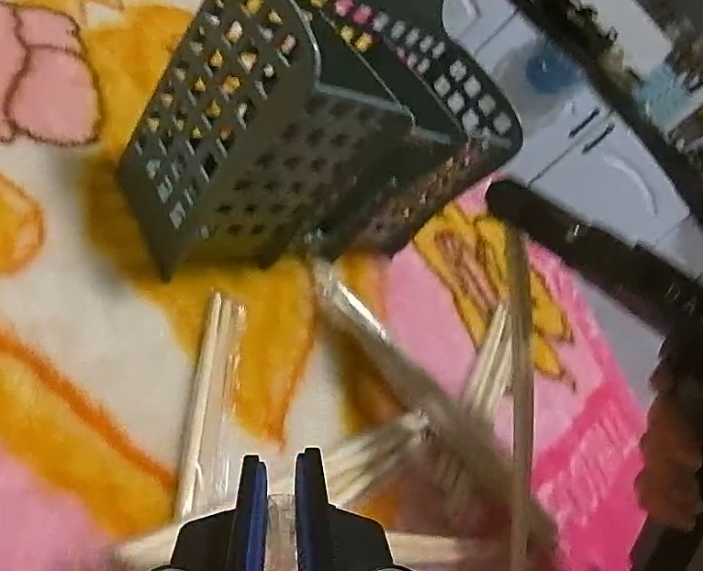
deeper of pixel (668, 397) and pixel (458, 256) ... pixel (458, 256)
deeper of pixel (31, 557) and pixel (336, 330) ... pixel (336, 330)
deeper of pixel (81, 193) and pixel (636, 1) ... pixel (636, 1)
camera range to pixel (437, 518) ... 250 millimeters
